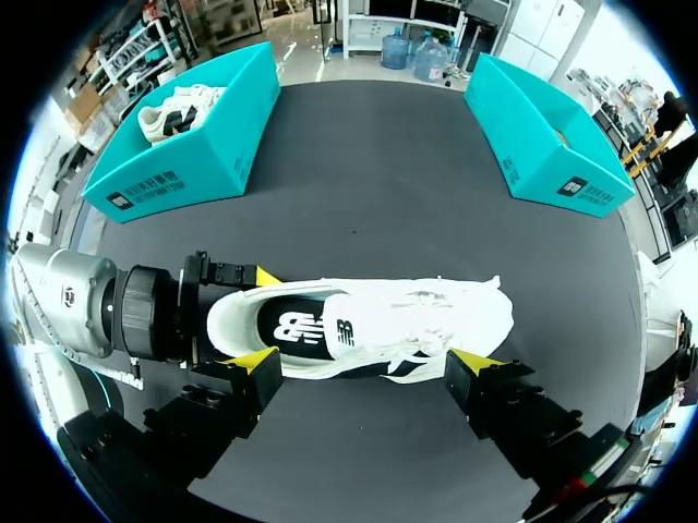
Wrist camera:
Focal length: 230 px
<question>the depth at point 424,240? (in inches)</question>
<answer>11.1</answer>
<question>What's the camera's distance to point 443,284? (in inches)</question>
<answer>6.8</answer>
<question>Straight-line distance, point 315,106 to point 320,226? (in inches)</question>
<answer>10.6</answer>
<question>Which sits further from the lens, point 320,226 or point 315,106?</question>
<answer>point 315,106</answer>
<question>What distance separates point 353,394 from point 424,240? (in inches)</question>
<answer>8.1</answer>
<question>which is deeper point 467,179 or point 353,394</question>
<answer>point 467,179</answer>
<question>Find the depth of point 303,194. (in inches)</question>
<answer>11.6</answer>
